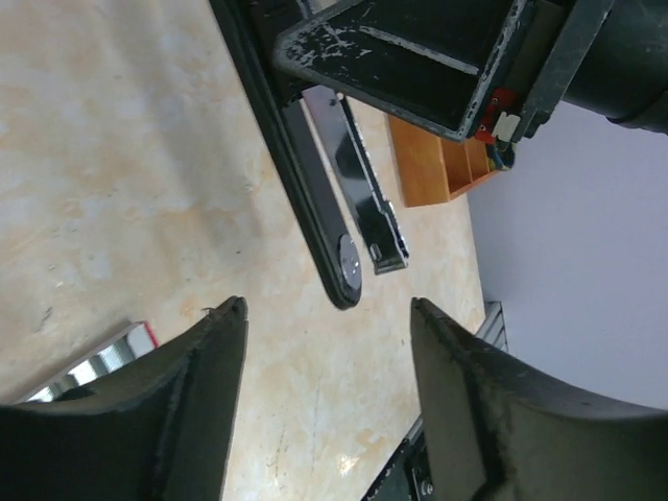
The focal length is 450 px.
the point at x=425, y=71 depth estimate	6.5 inches
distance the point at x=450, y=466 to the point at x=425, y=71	5.2 inches
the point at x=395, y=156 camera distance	18.7 inches
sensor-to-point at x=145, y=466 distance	2.6 inches
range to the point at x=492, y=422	2.9 inches
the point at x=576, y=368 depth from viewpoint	28.9 inches
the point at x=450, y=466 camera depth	3.9 inches
